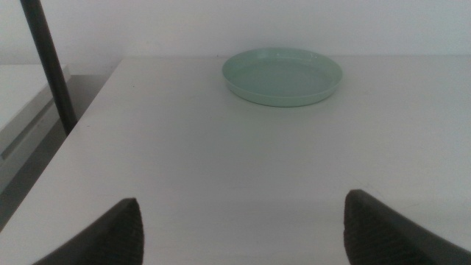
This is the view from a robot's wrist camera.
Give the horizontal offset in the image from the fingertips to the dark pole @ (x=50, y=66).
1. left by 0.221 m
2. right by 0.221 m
1. left by 0.221 m

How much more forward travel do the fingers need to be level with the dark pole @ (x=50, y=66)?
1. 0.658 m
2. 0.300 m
2. 0.300 m

